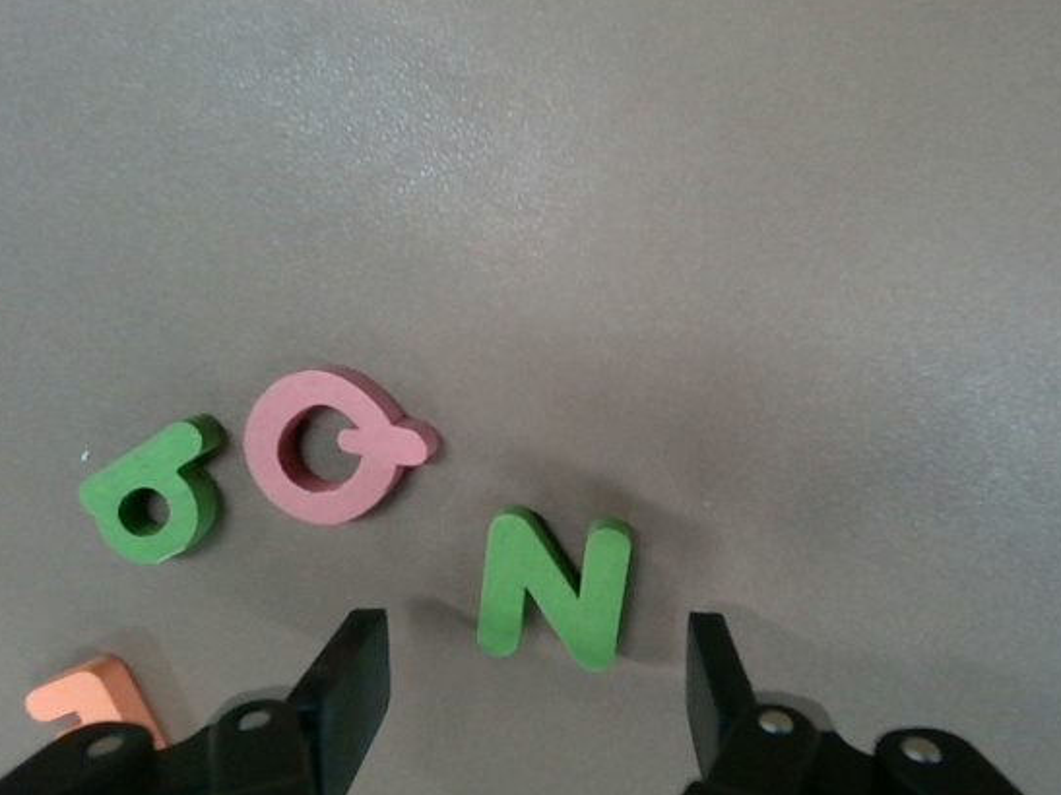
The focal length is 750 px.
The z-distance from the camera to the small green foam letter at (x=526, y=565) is six inches.
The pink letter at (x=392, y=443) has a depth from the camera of six inches.
